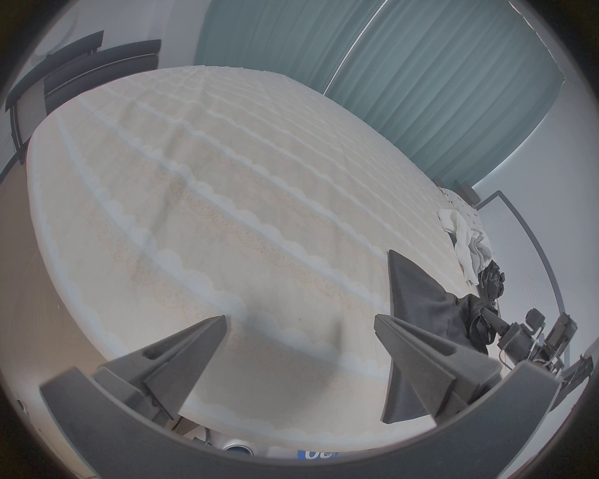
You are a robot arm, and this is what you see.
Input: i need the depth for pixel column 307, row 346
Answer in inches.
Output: Depth: 4.5 inches.
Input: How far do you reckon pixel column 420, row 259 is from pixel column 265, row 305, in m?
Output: That's roughly 0.304 meters.
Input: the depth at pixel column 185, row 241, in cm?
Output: Around 11.3 centimeters.
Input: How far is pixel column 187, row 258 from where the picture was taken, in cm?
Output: Roughly 10.8 centimeters.
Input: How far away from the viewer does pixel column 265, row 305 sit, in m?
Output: About 0.118 meters.
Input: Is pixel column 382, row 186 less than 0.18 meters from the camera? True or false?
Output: false
